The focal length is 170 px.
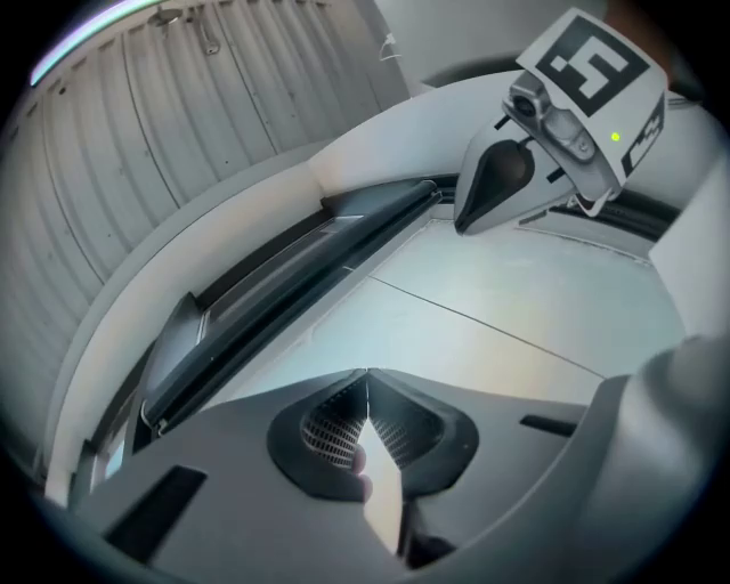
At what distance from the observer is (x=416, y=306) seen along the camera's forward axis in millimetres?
265

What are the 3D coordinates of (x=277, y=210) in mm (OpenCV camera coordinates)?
(-471, -422, 820)

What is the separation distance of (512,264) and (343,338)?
1.059 ft

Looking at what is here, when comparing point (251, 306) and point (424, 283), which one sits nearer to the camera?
point (251, 306)

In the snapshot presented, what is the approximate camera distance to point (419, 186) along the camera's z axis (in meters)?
0.421

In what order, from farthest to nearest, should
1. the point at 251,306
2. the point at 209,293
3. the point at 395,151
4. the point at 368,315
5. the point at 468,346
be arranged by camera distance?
the point at 209,293, the point at 395,151, the point at 368,315, the point at 251,306, the point at 468,346

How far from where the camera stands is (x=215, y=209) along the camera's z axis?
0.618 m

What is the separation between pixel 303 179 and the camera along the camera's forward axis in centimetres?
85.6

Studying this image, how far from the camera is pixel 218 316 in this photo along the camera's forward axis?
62.8 centimetres

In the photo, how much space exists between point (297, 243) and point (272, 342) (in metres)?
0.776

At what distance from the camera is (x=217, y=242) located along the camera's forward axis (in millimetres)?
667

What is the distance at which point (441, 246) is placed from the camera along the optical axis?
365 millimetres

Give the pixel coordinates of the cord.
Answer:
(489, 326)

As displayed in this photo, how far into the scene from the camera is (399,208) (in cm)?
35.4

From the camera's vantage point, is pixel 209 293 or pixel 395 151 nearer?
pixel 395 151

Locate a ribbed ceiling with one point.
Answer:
(171, 124)

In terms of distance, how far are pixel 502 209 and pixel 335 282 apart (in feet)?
0.737

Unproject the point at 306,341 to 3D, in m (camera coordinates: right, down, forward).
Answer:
(-0.104, 0.093, 0.287)

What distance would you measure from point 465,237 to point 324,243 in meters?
0.315

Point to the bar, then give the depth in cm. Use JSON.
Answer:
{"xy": [307, 268], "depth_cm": 26.4}
